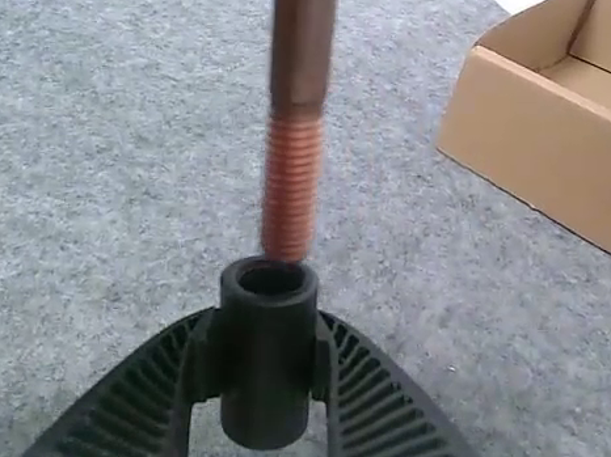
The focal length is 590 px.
* **object width the sleeve:** 2.3 cm.
* **distance from the sleeve at pixel x=262, y=368 to the bolt at pixel x=298, y=127:** 4.8 cm.
* **the sleeve long side:** 4.2 cm.
